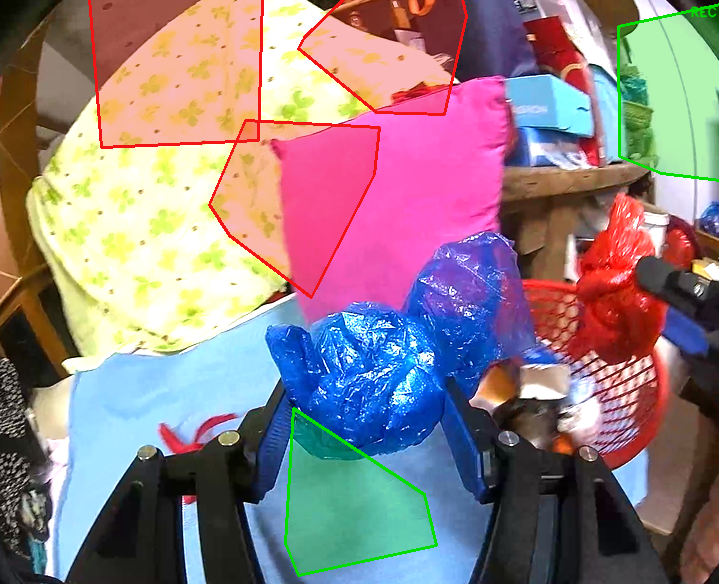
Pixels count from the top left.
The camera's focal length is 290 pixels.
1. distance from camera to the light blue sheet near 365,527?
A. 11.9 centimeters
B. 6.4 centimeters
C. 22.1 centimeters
C
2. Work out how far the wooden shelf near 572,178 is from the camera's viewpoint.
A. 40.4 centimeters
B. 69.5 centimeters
A
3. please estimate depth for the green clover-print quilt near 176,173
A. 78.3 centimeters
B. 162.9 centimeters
A
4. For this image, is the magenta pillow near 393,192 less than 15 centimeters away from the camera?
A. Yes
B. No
B
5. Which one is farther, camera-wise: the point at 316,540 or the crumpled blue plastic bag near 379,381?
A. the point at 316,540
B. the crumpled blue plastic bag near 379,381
A
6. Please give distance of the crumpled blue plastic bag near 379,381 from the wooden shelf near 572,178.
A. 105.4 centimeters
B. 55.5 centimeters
B
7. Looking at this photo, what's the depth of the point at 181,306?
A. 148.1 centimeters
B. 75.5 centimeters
B
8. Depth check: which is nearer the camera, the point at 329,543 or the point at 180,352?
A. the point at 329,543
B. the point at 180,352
A
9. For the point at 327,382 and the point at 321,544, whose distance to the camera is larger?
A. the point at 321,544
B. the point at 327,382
A
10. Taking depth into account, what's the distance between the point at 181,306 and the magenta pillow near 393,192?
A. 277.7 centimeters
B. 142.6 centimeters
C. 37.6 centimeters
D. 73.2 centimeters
D
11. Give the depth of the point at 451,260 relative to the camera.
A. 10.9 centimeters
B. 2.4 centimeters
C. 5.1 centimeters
A
